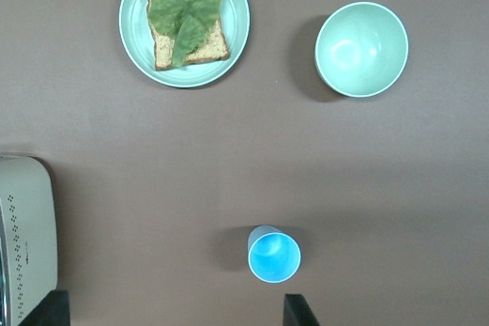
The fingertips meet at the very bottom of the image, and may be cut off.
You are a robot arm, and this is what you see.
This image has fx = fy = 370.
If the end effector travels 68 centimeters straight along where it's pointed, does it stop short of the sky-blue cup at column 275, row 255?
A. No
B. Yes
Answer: A.
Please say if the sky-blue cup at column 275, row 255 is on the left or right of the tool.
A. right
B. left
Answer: A.
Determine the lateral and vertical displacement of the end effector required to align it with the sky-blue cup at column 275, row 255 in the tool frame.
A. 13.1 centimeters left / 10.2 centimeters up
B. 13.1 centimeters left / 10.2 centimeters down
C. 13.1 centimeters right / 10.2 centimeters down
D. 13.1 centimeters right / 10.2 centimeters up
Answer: C.
